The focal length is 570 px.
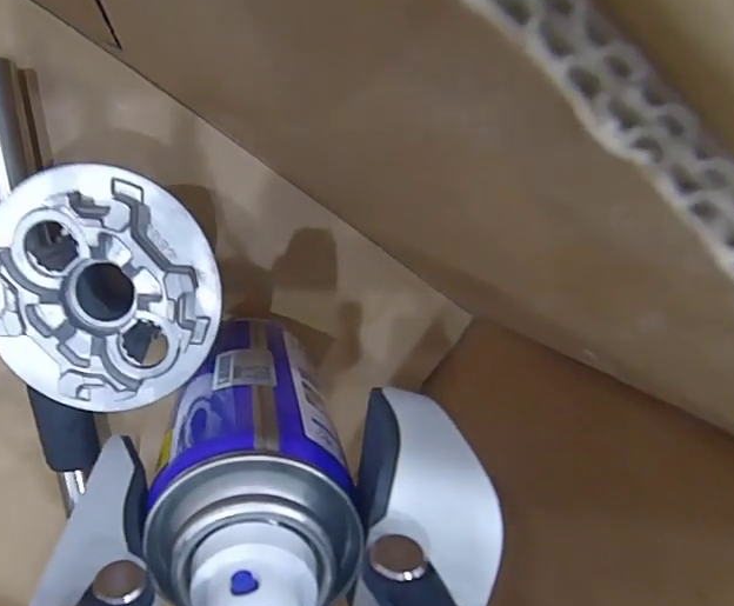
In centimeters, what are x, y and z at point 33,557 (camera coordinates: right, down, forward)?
(-13.4, 10.2, 19.8)

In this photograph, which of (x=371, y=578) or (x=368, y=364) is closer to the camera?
(x=371, y=578)

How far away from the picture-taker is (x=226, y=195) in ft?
0.626

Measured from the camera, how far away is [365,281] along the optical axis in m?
0.210

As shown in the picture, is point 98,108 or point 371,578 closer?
point 371,578

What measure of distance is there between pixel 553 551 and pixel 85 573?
104 millimetres

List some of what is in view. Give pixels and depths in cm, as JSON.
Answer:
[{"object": "cast metal disc", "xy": [99, 300], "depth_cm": 14.1}, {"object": "blue spray can", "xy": [244, 403], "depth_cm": 11.4}]

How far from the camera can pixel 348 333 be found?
21.2cm

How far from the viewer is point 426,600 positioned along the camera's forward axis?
0.251 feet

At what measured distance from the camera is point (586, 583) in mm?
121

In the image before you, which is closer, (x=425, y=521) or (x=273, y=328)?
(x=425, y=521)

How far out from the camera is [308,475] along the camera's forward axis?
97 mm

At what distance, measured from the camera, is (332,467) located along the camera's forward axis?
0.332 feet

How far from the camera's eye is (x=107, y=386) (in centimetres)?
14.0

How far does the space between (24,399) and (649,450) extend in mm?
193

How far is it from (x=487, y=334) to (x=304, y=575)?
0.132 meters

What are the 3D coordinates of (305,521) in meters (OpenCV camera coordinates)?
(-0.011, 0.039, 0.093)

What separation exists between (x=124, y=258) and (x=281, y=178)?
0.071 m
